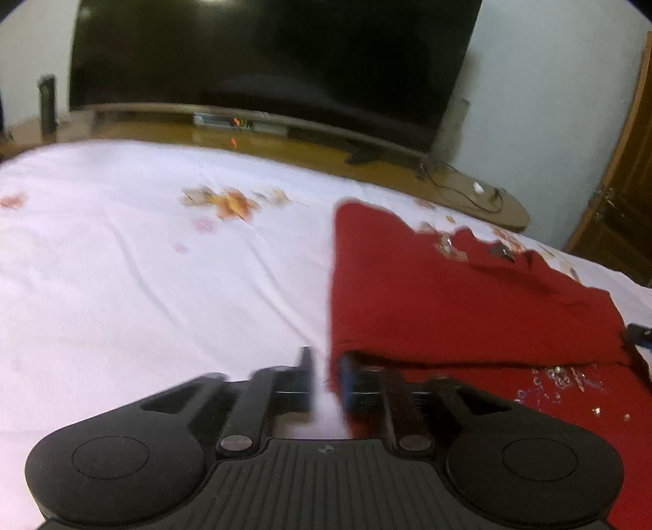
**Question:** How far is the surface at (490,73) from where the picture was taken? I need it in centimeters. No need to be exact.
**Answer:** 79 centimeters

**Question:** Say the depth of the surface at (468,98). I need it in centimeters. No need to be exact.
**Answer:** 87 centimeters

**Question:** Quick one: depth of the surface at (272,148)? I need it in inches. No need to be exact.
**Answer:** 27 inches

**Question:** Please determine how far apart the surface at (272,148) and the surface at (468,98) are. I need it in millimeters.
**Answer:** 741 millimeters

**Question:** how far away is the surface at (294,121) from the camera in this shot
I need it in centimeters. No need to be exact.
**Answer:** 72 centimeters

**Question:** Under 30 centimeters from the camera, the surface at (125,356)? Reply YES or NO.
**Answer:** YES

